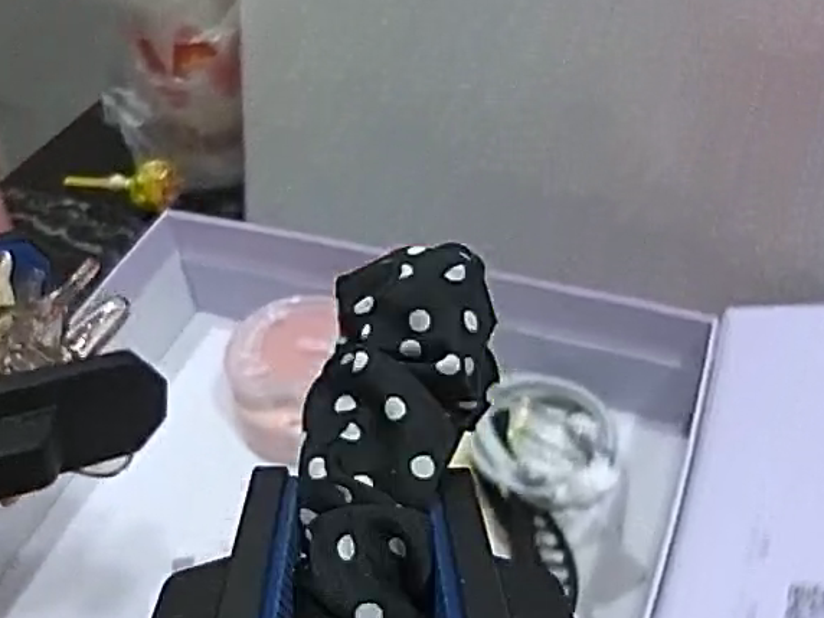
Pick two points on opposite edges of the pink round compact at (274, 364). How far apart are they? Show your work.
Physical size ≈ 5.7 cm
Endpoints: (249, 441), (297, 297)
Size in pixels = √((297 - 249)² + (441 - 297)²) = 152 px
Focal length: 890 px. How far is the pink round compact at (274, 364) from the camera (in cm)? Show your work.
Distance = focal length · physical size / size in pixels = 890 · 5.7 / 152 = 33.4 cm
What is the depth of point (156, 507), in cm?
31.5
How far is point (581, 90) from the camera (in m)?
0.286
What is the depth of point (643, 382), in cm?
30.3
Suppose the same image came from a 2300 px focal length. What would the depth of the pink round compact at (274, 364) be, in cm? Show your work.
Distance = focal length · physical size / size in pixels = 2300 · 5.7 / 152 = 86.2 cm
